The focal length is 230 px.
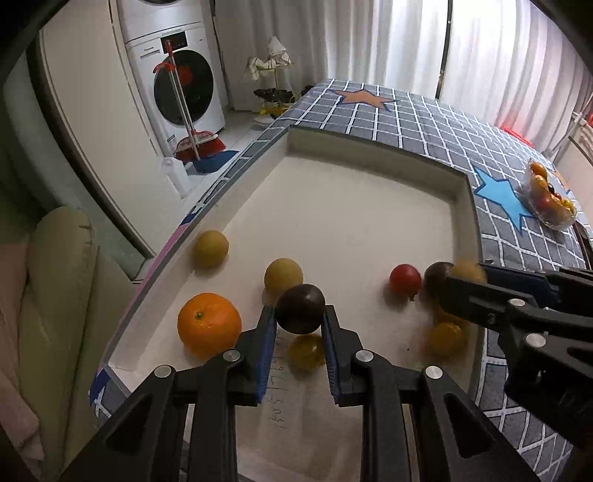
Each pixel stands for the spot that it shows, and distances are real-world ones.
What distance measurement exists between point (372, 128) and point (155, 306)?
0.354 m

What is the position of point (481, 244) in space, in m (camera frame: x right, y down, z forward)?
(0.139, -0.007, 0.134)

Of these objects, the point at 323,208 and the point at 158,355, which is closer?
the point at 158,355

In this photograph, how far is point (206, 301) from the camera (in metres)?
0.119

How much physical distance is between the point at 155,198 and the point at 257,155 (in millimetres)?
817

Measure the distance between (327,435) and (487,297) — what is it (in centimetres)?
11.2

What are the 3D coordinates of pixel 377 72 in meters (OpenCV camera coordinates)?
(0.506, -1.160, 1.064)

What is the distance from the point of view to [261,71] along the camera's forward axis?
1.053m

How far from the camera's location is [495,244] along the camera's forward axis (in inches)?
6.81

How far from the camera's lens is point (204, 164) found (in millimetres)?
1109

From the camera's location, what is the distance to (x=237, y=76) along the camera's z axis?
4.551 ft

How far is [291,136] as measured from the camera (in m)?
0.237

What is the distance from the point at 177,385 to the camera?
0.204 ft

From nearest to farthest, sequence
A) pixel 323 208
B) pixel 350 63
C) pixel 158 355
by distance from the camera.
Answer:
1. pixel 158 355
2. pixel 323 208
3. pixel 350 63

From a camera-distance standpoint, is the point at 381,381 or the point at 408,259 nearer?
the point at 381,381

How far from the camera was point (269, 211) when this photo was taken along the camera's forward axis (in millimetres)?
201

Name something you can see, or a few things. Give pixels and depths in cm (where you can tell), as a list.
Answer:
- washing machine (185, 85)
- dark plum (300, 302): 10.8 cm
- white tray (352, 207): 20.0 cm

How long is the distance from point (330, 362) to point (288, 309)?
0.116 feet
